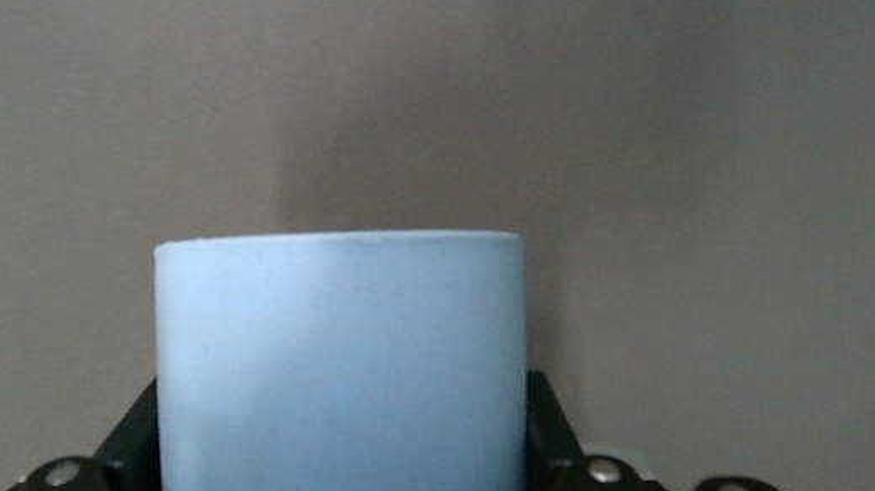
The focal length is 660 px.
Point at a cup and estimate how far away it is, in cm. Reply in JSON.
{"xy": [341, 369], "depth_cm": 10.8}
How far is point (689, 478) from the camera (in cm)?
22.8
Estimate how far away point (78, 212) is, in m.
0.232
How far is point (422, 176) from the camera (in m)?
0.232
